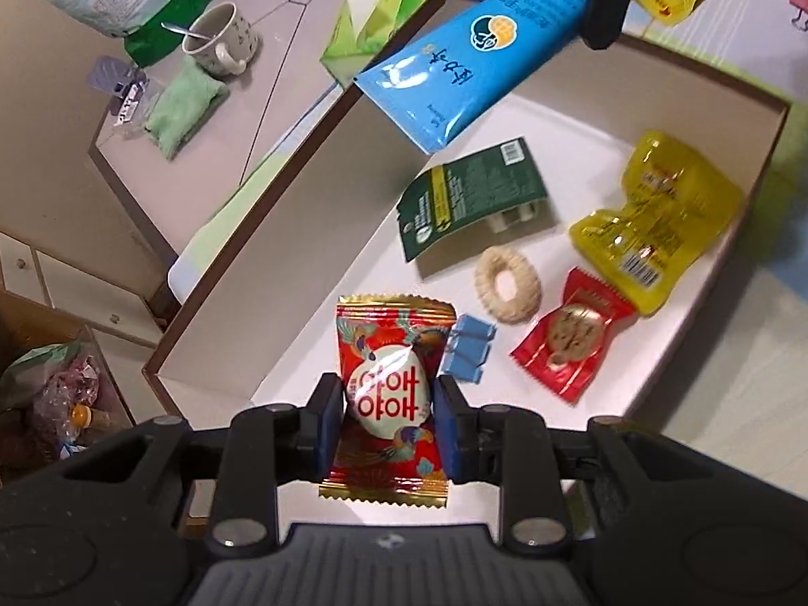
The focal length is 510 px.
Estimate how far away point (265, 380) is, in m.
0.41
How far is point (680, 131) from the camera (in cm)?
29.0
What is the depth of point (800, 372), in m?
0.24
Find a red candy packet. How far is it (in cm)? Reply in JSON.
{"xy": [393, 367], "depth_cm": 15.6}
